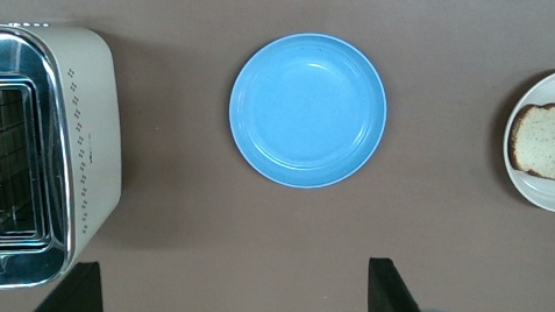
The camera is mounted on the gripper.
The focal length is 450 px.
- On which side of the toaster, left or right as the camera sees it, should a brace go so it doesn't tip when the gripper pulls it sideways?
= right
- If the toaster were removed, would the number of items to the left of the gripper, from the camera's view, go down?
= yes
